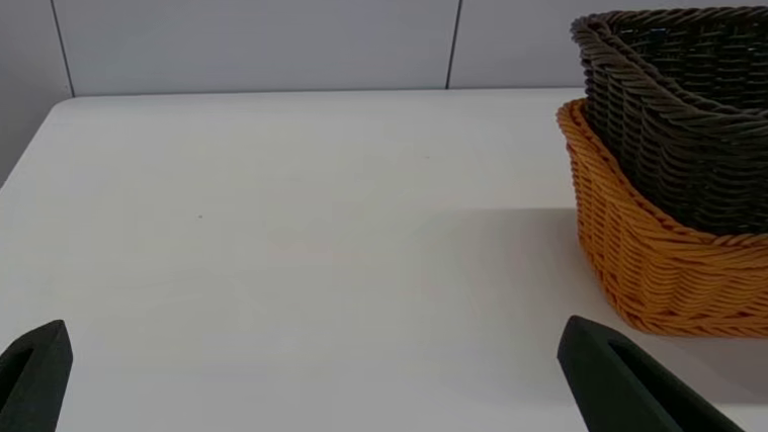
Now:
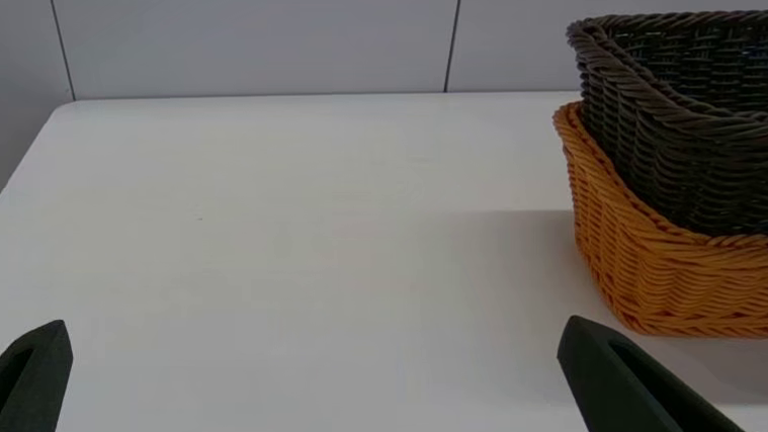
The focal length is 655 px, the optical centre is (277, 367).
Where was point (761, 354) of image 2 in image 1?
[766, 354]
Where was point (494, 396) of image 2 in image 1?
[496, 395]
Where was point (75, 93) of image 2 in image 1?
[74, 89]
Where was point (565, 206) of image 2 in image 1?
[568, 205]
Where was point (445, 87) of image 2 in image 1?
[448, 84]
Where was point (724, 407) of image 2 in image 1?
[725, 407]
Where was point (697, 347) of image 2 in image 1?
[701, 347]
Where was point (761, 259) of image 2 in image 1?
[767, 258]
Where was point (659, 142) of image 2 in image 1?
[664, 139]
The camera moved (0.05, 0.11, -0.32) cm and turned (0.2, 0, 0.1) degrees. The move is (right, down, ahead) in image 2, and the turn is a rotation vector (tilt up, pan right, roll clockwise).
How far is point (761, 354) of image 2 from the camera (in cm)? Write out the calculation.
Match in image 1: (766, 354)
Lens distortion: small
With the camera's turn undone = (766, 354) rotated by (-0.2, 0, -0.1) degrees = (766, 355)
Shift in x = 766 - 761 = 5 px, too small to triangulate
Estimated depth ≈ 40.1 cm
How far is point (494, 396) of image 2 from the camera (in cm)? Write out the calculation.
Match in image 1: (496, 395)
Lens distortion: small
With the camera's turn undone = (496, 395) rotated by (-0.2, 0, -0.1) degrees = (496, 397)
Shift in x = 496 - 494 = 2 px, too small to triangulate
Estimated depth ≈ 37.8 cm
